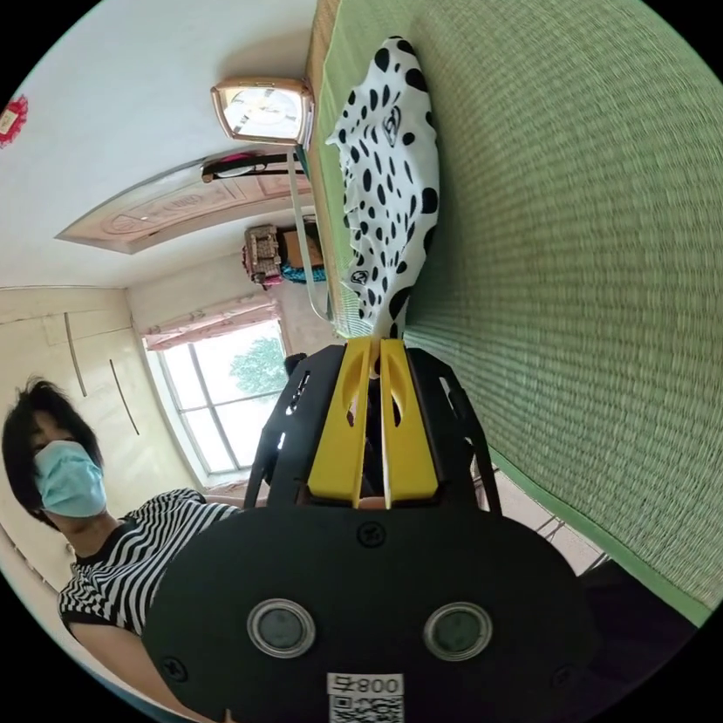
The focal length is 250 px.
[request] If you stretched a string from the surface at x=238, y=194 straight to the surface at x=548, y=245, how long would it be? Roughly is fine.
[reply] 2060 mm
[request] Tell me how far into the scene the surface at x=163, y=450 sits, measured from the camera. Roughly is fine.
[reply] 2755 mm
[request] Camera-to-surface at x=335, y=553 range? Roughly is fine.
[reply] 43 mm
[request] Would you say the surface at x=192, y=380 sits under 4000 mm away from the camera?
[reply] yes
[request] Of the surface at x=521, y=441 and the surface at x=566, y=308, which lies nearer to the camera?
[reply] the surface at x=566, y=308
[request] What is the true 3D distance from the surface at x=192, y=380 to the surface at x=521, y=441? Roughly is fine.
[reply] 3947 mm
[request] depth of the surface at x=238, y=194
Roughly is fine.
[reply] 1446 mm
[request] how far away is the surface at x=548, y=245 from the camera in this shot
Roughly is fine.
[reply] 102 mm
